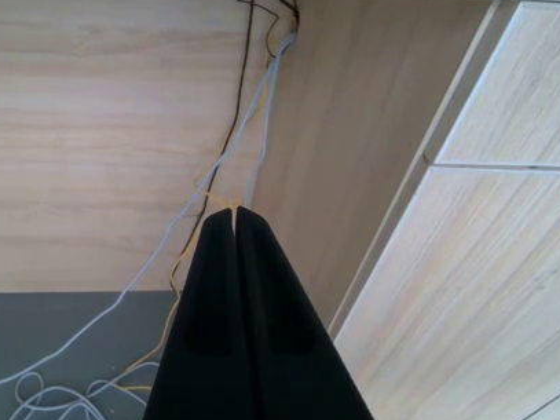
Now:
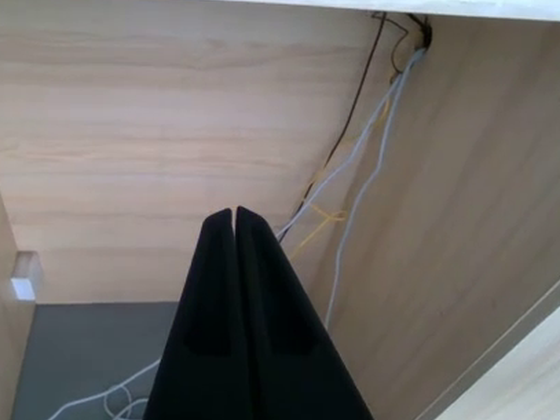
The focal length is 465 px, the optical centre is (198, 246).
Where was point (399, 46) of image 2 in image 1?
[273, 30]
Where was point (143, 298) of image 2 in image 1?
[70, 288]
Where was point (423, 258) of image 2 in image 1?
[292, 242]
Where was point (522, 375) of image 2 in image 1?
[369, 359]
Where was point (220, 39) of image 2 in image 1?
[93, 24]
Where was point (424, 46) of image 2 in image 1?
[295, 30]
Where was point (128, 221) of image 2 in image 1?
[38, 209]
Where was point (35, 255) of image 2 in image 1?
out of view
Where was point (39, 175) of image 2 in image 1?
out of view
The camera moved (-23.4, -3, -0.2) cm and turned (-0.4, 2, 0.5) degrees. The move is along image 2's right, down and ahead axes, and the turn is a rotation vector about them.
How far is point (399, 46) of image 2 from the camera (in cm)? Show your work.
Match in image 1: (273, 30)
Lens distortion: small
With the camera's turn undone = (273, 30) rotated by (0.4, -2, -0.5) degrees = (255, 27)
Parallax in x = 255 - 399 = -144 px
Pixels from centre = 255 - 198 = 57 px
Depth = (focal length * move right - pixels from centre * move ahead) / parallax = (465 * (-23.4) - 57 * (-0.2)) / (-144) = (-10881 - (-11.4)) / (-144) = -10869.6 / (-144) = 75.5 cm
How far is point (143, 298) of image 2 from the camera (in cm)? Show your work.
Match in image 1: (70, 288)
Lens distortion: small
With the camera's turn undone = (70, 288) rotated by (0.4, -2, -0.5) degrees = (53, 286)
Parallax in x = 53 - 143 = -90 px
Pixels from centre = 53 - 198 = -145 px
Depth = (focal length * move right - pixels from centre * move ahead) / parallax = (465 * (-23.4) - (-145) * (-0.2)) / (-90) = (-10881 - 29) / (-90) = -10910 / (-90) = 121.2 cm
